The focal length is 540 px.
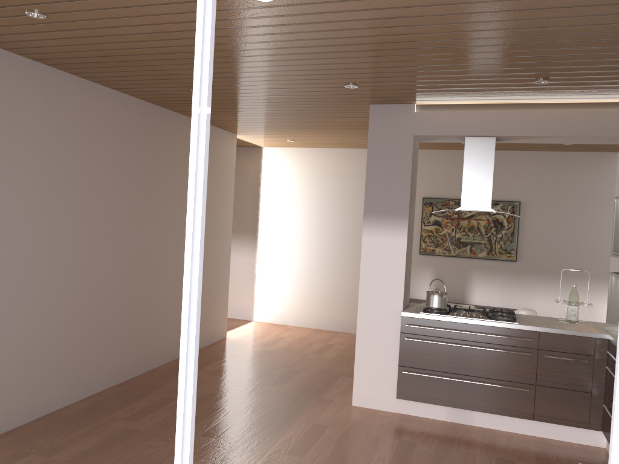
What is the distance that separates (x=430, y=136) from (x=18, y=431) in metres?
3.98

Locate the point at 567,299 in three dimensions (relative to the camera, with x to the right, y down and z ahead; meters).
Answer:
(3.34, 0.87, 6.94)

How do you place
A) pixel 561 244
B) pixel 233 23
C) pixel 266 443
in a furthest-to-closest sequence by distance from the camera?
pixel 561 244 > pixel 266 443 > pixel 233 23

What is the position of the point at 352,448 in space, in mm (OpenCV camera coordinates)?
(312, 1587, 3926)

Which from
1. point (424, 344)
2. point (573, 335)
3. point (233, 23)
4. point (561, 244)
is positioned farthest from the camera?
point (561, 244)

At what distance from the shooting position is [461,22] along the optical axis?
2702 millimetres

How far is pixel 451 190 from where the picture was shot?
7.38 m

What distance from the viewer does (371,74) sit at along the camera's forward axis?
12.3ft

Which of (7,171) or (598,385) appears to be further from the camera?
(598,385)

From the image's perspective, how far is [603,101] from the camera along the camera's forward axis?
4.17 metres

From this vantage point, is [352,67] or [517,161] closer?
[352,67]

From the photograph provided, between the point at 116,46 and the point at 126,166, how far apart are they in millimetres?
1691

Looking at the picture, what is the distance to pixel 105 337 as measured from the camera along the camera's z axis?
4.84 meters

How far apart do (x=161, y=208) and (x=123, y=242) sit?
0.67 meters

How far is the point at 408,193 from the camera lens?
4651 mm

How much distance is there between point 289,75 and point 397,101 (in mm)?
1106

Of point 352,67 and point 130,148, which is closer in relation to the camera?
point 352,67

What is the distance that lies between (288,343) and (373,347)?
8.02ft

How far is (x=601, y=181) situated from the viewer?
680cm

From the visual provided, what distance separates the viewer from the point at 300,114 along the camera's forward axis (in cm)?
541

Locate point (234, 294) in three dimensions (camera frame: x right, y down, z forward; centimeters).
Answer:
(-119, 99, 845)

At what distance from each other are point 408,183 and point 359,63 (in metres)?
1.43

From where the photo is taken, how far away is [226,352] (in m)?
6.40
